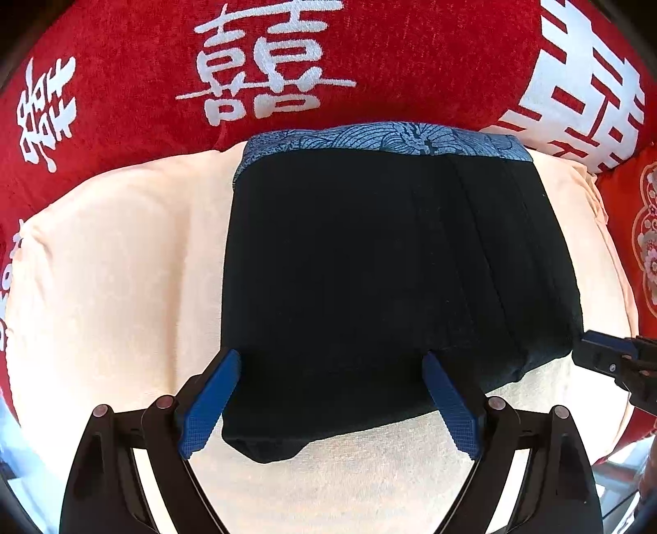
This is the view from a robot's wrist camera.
depth at the black pants at (369,279):
5 inches
measured depth of the cream-coloured cushion at (115,267):
8 inches
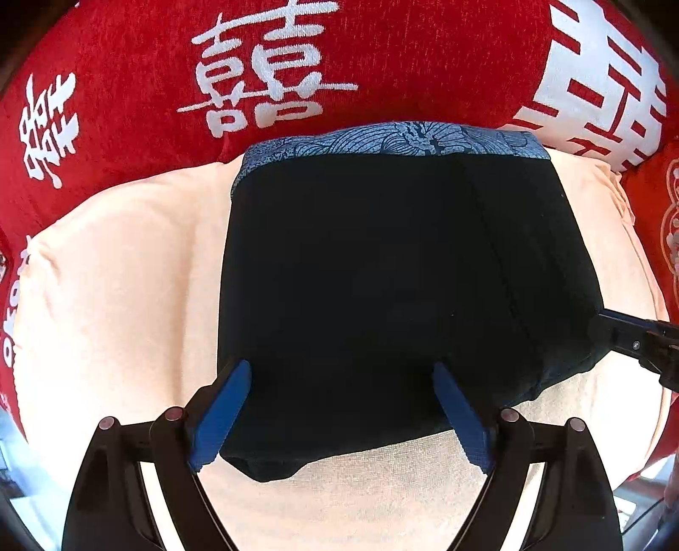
depth at the point at (445,372):
4 inches
measured depth of the black pants at (382,288):
5 inches
